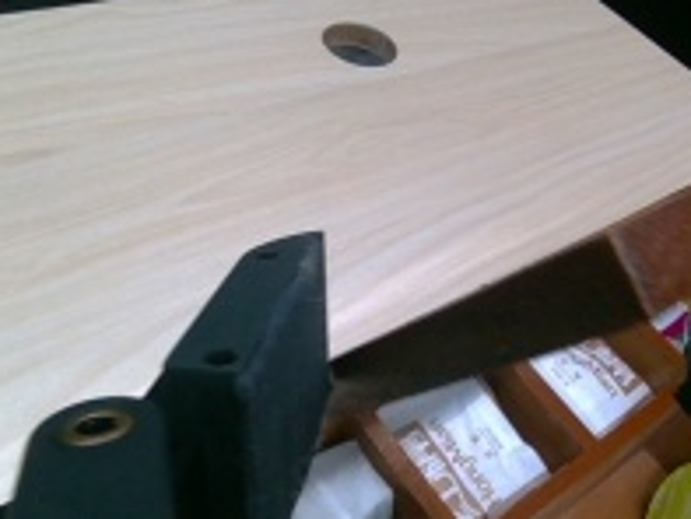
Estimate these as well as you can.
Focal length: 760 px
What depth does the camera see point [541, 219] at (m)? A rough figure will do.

0.42 m

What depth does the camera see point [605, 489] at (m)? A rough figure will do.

0.30 m

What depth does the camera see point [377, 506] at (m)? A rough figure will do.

0.24 m

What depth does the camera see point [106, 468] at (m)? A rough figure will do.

0.07 m

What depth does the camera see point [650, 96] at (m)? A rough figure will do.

0.53 m

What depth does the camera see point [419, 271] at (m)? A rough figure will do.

0.37 m

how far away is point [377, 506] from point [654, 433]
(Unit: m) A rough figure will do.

0.13 m

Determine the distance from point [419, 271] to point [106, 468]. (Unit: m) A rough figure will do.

0.31 m

